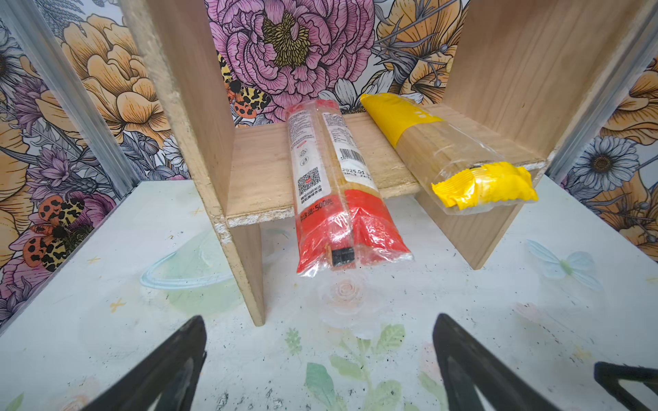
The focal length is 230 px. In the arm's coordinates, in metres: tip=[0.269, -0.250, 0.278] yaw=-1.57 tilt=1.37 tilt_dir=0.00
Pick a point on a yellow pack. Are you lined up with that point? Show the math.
Yellow pack: pixel (459, 157)
Where the gripper would land if lowered vertically: below the picture
Offset right in the picture ≈ 0.133 m
Offset up in the picture ≈ 0.150 m
Picture right, in the arm's axes = (cos(yaw), sin(yaw)) = (cos(-1.57), sin(-1.57)) = (0.001, -1.000)
Picture up, in the arm's axes = (-sin(yaw), cos(yaw)) = (1.000, 0.001)
Move = offset right * picture right + offset up * picture up = 0.133 * (0.001, -1.000) + 0.150 * (1.000, 0.001) = (0.150, -0.133) m
Target = tip + move = (0.269, -0.250) + (0.150, -0.133) = (0.419, -0.383) m
Distance to move = sqrt(0.150^2 + (-0.133)^2) = 0.200 m
Lined up (within 0.02 m)? 0.200 >= 0.02, so no
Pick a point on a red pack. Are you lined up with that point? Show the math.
Red pack: pixel (341, 199)
Where the gripper would land if lowered vertically: below the picture
Offset right in the picture ≈ 0.017 m
Offset up in the picture ≈ 0.094 m
Picture right, in the arm's axes = (cos(yaw), sin(yaw)) = (cos(-1.57), sin(-1.57)) = (0.001, -1.000)
Picture up, in the arm's axes = (-sin(yaw), cos(yaw)) = (1.000, 0.001)
Move = offset right * picture right + offset up * picture up = 0.017 * (0.001, -1.000) + 0.094 * (1.000, 0.001) = (0.094, -0.017) m
Target = tip + move = (0.269, -0.250) + (0.094, -0.017) = (0.363, -0.267) m
Distance to move = sqrt(0.094^2 + (-0.017)^2) = 0.096 m
Lined up (within 0.02 m)? 0.096 >= 0.02, so no
